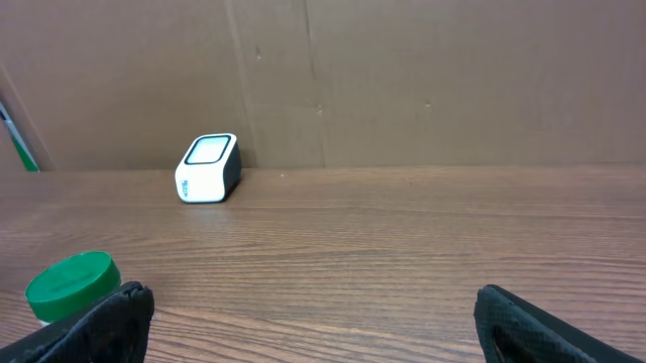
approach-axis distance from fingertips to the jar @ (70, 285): 140 mm.
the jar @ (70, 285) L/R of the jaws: Left.
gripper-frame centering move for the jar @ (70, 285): Left by 214 mm, down by 126 mm.
